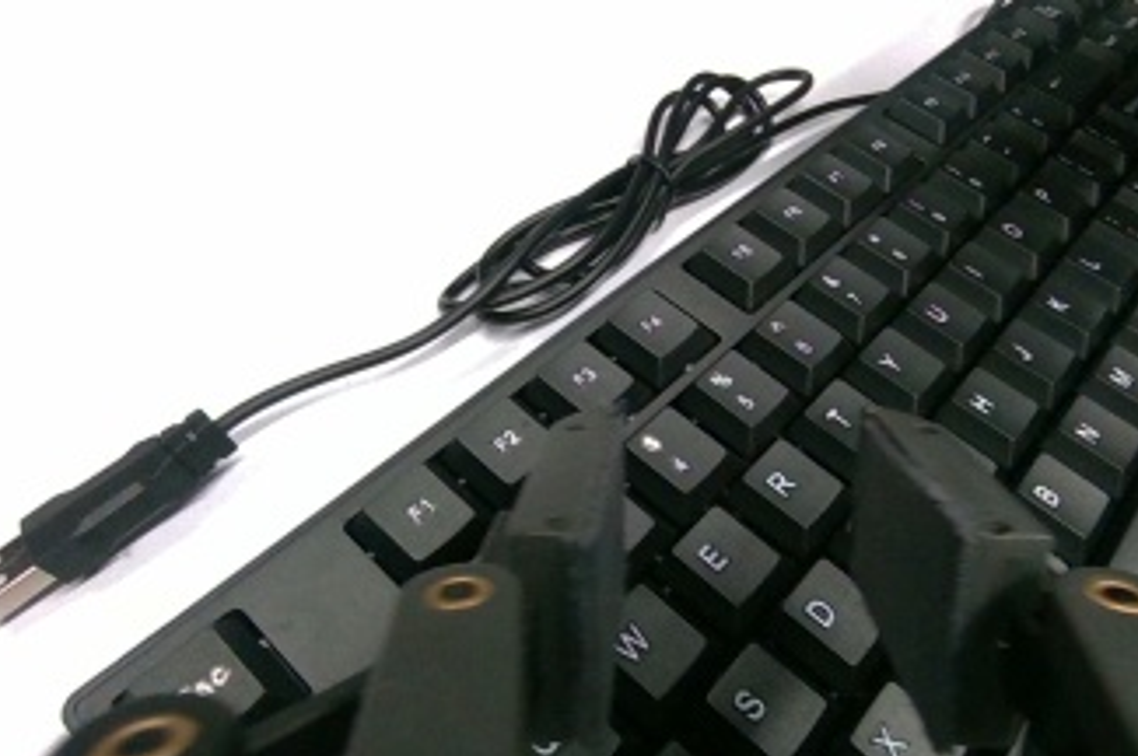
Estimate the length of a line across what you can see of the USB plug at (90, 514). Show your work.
True span ≈ 1.2 cm
Edges: (75, 491), (114, 550)
Span in the image = √((114 - 75)² + (550 - 491)²) = 71 px
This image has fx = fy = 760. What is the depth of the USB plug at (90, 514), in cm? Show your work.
Depth = focal length × true span / span in the image = 760 × 1.2 / 71 = 12.8 cm
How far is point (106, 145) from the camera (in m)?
0.20
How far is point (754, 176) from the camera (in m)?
0.22
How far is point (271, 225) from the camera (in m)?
0.19
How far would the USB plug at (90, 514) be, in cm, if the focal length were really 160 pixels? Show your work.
Depth = focal length × true span / span in the image = 160 × 1.2 / 71 = 2.7 cm
